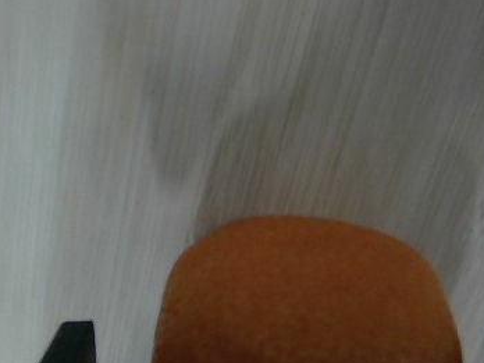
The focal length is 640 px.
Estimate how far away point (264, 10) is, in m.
0.153
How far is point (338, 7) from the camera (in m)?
0.152
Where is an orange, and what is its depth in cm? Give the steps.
Pixel: (308, 327)
Edge pixels: (157, 326), (454, 326)
Apparent size = 454 − 157 = 297 px
Real size ≈ 6.4 cm
Distance from the camera = focal length × real size ÷ apparent size = 640 × 6.4 ÷ 297 = 13.8 cm
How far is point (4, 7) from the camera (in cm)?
15.4
